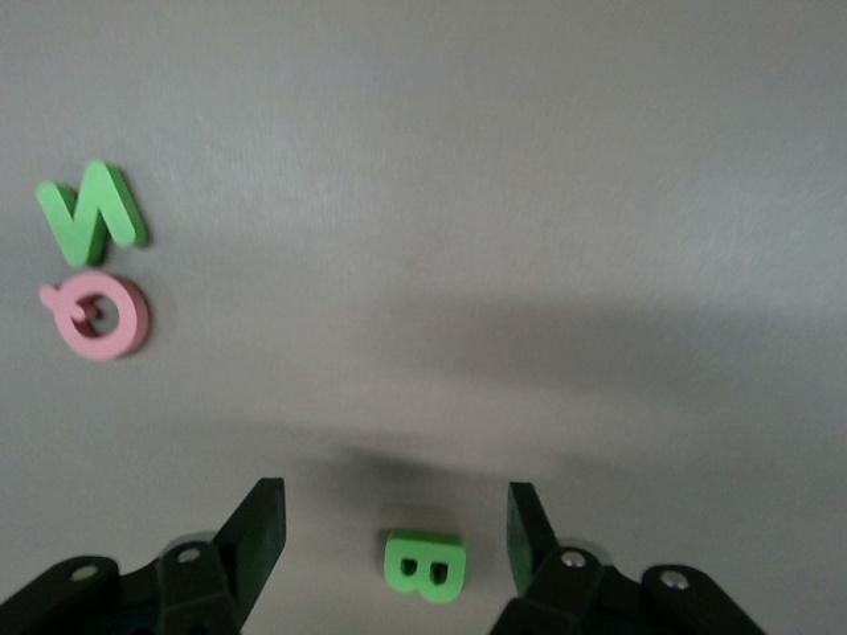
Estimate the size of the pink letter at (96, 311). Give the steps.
True size ≈ 3.3 cm
Opposite edges: (83, 272), (113, 357)
Size in the image = √((113 - 83)² + (357 - 272)²) = 90 px
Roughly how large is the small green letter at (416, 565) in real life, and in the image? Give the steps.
True size ≈ 3.1 cm
Opposite edges: (383, 562), (464, 571)
Size in the image = √((464 - 383)² + (571 - 562)²) = 81 px
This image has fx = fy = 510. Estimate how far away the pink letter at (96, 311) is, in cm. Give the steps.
Depth = focal length × true size / size in the image = 510 × 3.3 / 90 = 18.7 cm
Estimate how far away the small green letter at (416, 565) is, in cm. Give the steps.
Depth = focal length × true size / size in the image = 510 × 3.1 / 81 = 19.5 cm
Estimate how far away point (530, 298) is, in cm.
18.9
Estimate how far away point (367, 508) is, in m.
0.203
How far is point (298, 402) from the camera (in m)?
0.198
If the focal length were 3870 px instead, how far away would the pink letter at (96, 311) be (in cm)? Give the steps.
Depth = focal length × true size / size in the image = 3870 × 3.3 / 90 = 141.9 cm
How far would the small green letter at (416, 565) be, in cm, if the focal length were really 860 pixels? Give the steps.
Depth = focal length × true size / size in the image = 860 × 3.1 / 81 = 32.9 cm
